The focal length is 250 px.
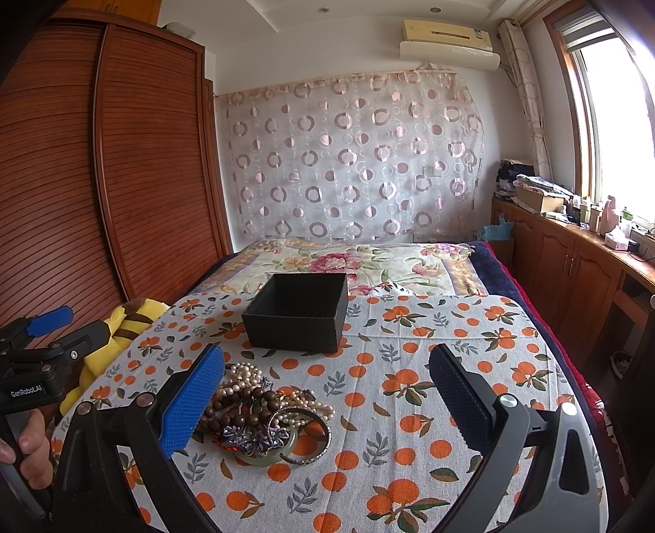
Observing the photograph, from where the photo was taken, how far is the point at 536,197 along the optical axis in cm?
118.0

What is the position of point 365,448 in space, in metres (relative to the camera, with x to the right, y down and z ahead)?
(0.037, 0.159, 0.193)

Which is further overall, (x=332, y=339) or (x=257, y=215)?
(x=257, y=215)

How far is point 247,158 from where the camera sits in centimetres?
208.5

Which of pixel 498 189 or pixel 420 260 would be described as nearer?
pixel 420 260

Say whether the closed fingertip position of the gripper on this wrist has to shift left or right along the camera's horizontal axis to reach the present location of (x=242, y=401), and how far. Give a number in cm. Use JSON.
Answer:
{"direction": "left", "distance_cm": 9.2}

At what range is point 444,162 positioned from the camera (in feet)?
5.88

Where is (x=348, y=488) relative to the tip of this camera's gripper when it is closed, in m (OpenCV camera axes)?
(0.018, 0.141, 0.028)

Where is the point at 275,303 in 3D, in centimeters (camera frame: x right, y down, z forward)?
(-8.5, 4.5, 41.7)

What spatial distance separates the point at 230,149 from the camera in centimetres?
205.9

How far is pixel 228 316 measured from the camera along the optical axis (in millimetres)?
425

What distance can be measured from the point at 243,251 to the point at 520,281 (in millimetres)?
1936

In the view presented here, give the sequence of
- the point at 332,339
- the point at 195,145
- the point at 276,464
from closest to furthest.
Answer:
the point at 276,464 → the point at 332,339 → the point at 195,145

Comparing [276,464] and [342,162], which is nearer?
[276,464]

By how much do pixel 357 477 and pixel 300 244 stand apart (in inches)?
57.42

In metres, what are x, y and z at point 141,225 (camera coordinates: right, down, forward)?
(-0.769, -0.213, 0.832)

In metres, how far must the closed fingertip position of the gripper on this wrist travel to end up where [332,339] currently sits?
0.18

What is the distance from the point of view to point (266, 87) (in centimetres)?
176.8

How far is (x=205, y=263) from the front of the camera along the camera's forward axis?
4.279 ft

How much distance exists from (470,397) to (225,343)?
0.36m

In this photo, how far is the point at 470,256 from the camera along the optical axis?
121.8 cm

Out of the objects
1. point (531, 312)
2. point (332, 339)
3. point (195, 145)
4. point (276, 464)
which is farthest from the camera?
point (195, 145)

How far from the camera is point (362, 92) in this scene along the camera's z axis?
1.68 metres

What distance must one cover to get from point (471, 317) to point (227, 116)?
252.3 centimetres

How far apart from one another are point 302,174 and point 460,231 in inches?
58.53

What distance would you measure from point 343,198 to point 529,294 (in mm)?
1681

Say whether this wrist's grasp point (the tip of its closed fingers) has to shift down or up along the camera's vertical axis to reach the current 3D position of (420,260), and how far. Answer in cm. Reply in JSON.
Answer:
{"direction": "up", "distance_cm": 11.7}
